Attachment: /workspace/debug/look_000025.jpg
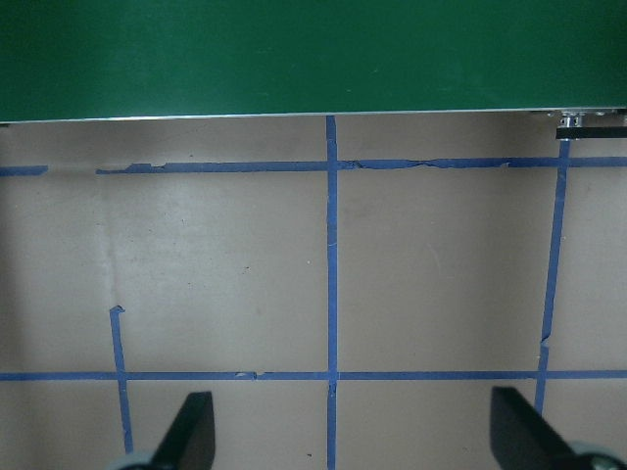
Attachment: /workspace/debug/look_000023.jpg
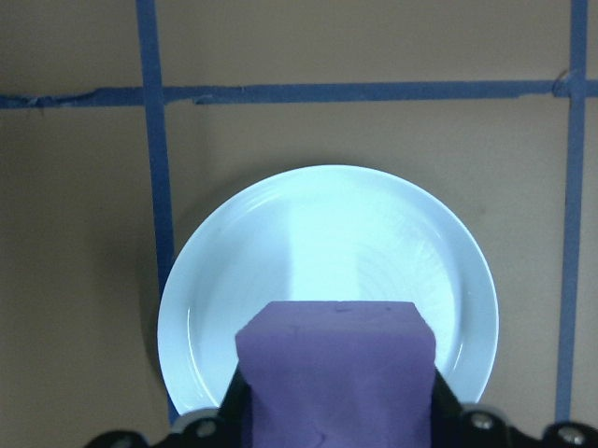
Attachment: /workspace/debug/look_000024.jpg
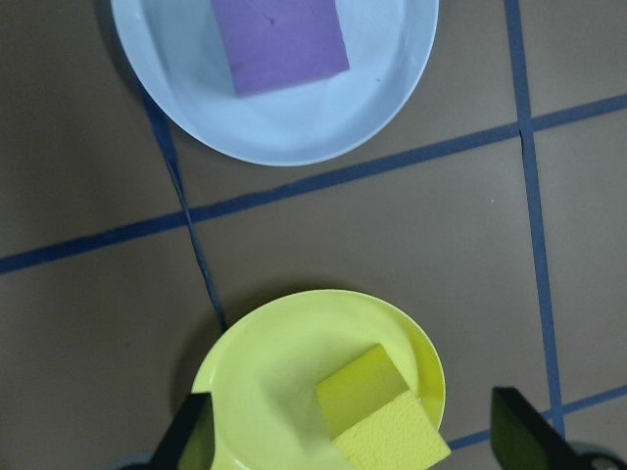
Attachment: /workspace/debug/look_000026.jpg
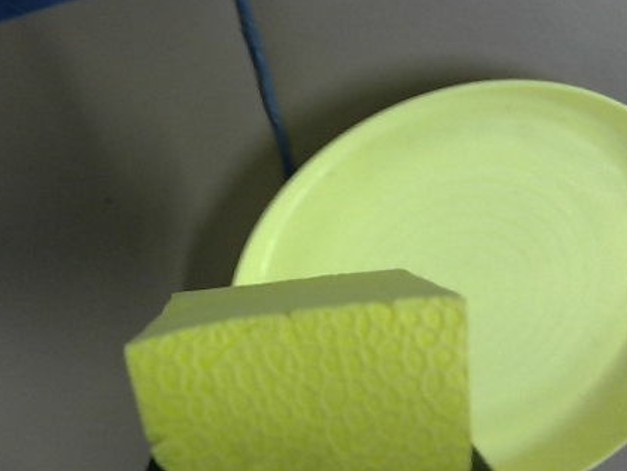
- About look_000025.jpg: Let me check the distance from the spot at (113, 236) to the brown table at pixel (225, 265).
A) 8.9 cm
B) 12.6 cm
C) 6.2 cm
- B
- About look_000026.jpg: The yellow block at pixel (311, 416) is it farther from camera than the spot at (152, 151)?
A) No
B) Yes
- A
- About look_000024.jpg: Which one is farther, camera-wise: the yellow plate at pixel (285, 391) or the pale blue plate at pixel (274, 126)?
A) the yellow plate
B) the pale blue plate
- A
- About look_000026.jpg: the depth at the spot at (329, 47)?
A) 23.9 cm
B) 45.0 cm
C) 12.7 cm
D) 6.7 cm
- A
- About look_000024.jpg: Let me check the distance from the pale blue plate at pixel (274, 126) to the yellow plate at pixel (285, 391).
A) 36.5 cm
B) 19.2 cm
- B
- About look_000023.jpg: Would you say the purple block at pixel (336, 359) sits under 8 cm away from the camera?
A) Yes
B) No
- B
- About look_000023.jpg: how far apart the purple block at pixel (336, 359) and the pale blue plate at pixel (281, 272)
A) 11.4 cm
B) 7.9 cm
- A
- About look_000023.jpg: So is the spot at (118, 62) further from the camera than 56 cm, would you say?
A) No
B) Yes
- A
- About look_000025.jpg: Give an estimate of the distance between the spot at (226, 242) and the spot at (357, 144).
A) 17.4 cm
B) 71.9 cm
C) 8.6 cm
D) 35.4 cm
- A
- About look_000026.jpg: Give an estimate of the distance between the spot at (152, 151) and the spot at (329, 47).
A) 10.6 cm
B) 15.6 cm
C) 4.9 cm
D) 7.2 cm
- D
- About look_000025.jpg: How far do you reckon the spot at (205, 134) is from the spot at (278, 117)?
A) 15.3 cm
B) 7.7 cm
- B
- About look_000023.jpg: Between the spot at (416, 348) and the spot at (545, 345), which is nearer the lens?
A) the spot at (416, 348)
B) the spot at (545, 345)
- A
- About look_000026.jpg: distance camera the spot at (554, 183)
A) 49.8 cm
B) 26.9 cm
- B
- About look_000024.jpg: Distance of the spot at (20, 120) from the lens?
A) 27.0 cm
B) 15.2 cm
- A
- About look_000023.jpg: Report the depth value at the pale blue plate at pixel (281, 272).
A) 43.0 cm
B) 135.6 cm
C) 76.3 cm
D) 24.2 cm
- D
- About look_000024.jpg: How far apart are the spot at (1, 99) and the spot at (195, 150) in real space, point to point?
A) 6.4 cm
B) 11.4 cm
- B
